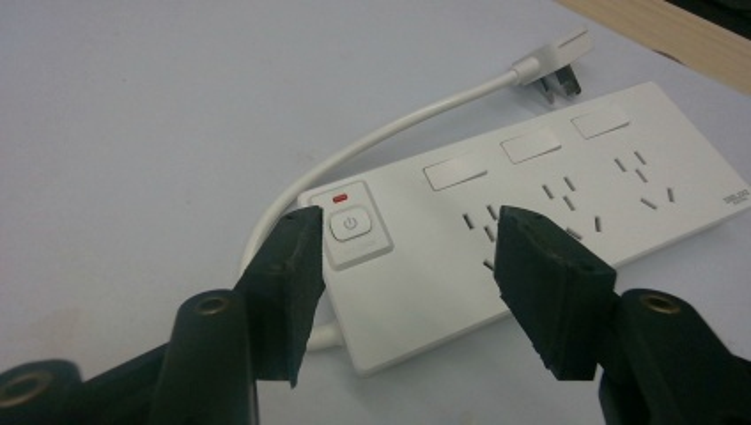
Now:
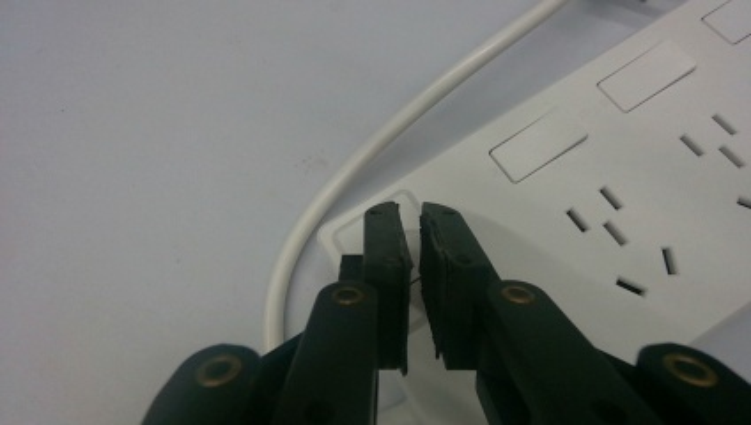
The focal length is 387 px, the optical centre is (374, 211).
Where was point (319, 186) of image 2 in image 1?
[304, 172]
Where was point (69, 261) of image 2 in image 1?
[100, 185]
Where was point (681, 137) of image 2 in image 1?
[542, 185]
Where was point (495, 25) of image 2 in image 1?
[451, 94]
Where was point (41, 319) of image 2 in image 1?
[67, 222]
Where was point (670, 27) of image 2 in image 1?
[552, 119]
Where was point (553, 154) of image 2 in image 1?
[463, 179]
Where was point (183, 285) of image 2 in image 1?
[186, 220]
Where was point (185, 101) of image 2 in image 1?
[218, 92]
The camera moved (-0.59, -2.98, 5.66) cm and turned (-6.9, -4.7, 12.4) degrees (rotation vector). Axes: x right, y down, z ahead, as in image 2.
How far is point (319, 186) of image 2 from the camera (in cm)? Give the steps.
Match in image 1: (304, 172)
Lens distortion: small
Corrected for the turn = (304, 172) rotated by (6.9, 4.7, -12.4) degrees = (323, 138)
Disparity in y = 138 - 186 = -48 px
Pixels from centre = 138 - 211 = -73 px
Depth = (focal length * move down - pixels from centre * move ahead) / disparity = (387 * (-2.98) - (-73) * 5.66) / (-48) = (-1153.26 - (-413.18)) / (-48) = -740.08 / (-48) = 15.4 cm
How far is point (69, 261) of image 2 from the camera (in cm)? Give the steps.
Match in image 1: (100, 185)
Lens distortion: small
Corrected for the turn = (100, 185) rotated by (6.9, 4.7, -12.4) degrees = (139, 194)
Disparity in x = 139 - 69 = 70 px
Pixels from centre = 139 - 374 = -235 px
Depth = (focal length * move right - pixels from centre * move ahead) / disparity = (387 * (-0.59) - (-235) * 5.66) / 70 = (-228.33 - (-1330.1)) / 70 = 1101.77 / 70 = 15.7 cm
